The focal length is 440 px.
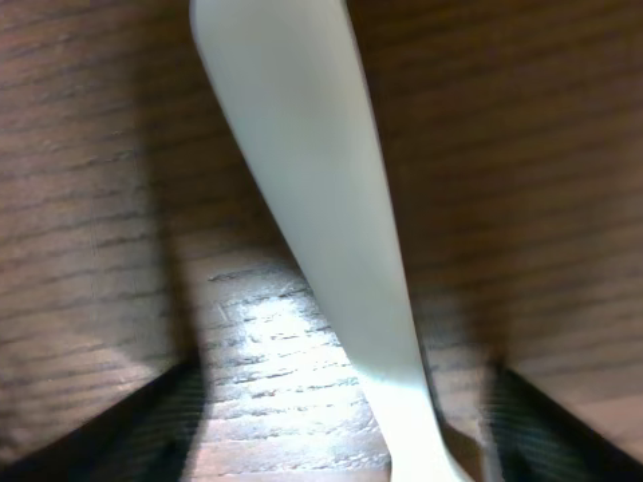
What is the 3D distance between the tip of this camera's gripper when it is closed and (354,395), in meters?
0.004

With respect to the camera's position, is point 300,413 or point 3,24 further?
point 300,413

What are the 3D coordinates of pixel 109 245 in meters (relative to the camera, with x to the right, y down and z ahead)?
(-0.041, 0.001, 0.086)

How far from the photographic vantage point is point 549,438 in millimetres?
66

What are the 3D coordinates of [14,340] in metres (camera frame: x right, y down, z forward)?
(-0.067, 0.022, 0.097)

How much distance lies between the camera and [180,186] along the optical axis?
0.263ft

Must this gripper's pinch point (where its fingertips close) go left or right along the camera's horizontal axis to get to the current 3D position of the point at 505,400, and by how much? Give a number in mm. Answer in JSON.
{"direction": "right", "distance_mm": 32}

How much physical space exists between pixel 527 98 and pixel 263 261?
55 millimetres

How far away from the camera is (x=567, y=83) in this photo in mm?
69

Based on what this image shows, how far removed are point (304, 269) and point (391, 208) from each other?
0.020m

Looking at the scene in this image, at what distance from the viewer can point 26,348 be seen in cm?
9.8

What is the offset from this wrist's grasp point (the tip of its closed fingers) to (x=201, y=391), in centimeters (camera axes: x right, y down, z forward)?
(-3.1, -0.1, 0.4)

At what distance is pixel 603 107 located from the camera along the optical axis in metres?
0.070

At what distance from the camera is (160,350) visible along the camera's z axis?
0.314ft

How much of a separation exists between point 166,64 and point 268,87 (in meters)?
0.018

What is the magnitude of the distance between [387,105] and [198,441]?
0.089m

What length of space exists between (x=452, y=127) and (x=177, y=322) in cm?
6.6

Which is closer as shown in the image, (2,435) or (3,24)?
(3,24)

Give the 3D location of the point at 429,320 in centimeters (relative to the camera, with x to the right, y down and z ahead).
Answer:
(2.2, 1.6, 8.8)

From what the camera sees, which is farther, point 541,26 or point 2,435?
point 2,435

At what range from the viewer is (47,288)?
0.091 metres

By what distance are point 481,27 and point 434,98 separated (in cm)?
1.3

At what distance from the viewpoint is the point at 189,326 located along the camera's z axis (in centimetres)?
9.3

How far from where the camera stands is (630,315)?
0.085 m
